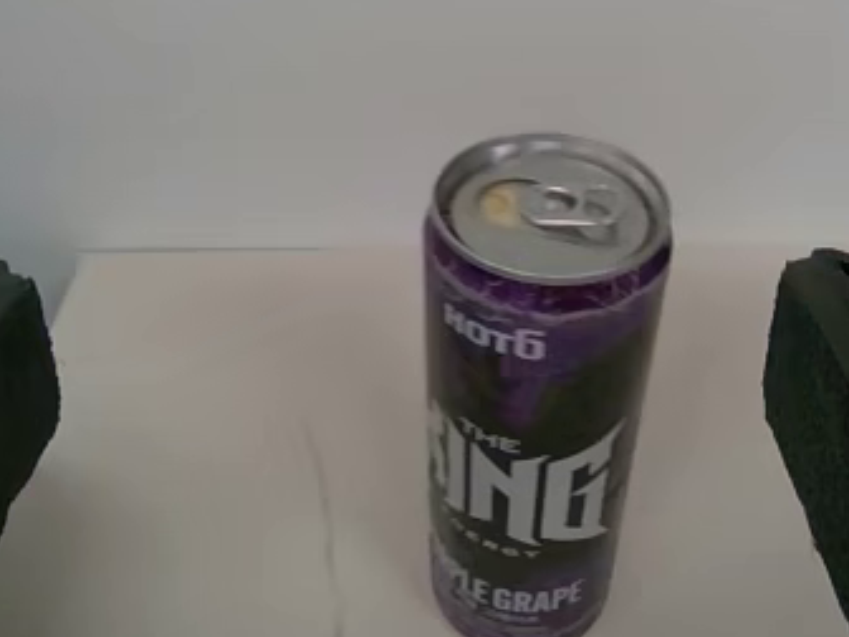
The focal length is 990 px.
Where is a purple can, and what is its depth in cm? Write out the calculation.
Location: (541, 418)
Endpoints: (428, 395), (643, 395)
Size in the image = 643 - 428 = 215 px
Physical size ~ 5.2 cm
Distance from the camera = focal length * physical size / size in the image = 990 * 5.2 / 215 = 23.9 cm
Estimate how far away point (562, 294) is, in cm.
20.4
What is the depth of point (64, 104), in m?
0.389
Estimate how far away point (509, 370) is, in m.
0.215
